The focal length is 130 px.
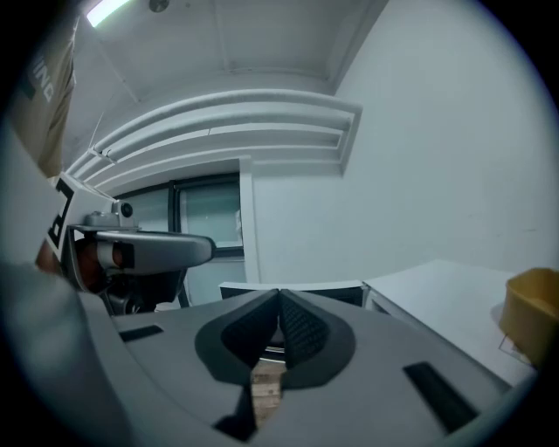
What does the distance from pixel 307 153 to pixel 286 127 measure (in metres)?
0.343

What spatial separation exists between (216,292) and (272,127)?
1.912 meters

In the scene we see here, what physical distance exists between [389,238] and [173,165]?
2077 mm

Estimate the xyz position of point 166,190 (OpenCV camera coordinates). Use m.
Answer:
(-1.461, -0.418, 1.331)

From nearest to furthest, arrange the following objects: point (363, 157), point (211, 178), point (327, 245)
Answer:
point (363, 157), point (327, 245), point (211, 178)

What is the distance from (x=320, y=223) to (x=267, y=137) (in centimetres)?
101.7

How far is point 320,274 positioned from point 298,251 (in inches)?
12.81

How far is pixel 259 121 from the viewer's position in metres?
0.951

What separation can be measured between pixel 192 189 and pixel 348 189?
1.774m

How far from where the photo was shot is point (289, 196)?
3.971 ft

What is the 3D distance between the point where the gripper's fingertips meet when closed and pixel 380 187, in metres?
1.062

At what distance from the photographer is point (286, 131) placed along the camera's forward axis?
1.135 m

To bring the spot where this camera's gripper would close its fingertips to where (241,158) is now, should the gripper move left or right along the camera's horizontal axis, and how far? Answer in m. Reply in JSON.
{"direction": "left", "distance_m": 0.379}

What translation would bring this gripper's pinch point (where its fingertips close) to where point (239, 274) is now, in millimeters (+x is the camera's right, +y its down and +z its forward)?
(-472, 530, 1307)

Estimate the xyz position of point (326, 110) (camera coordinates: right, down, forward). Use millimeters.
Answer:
(406, -1035, 949)

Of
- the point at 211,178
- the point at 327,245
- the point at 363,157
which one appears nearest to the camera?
the point at 363,157

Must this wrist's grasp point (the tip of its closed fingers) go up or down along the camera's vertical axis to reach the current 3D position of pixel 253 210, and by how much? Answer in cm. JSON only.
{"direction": "up", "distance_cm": 16.8}

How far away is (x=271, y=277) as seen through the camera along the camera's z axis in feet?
3.798

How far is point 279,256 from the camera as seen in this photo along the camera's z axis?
1.173m

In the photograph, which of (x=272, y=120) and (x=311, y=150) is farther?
(x=311, y=150)

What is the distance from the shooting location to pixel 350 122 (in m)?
0.972

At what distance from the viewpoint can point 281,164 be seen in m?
1.223

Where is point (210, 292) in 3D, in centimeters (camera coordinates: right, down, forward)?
(-84.8, 82.1, 136.6)

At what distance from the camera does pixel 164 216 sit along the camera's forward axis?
1315 millimetres

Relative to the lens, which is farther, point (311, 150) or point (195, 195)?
point (195, 195)

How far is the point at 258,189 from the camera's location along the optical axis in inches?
46.81

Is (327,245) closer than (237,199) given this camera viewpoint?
Yes
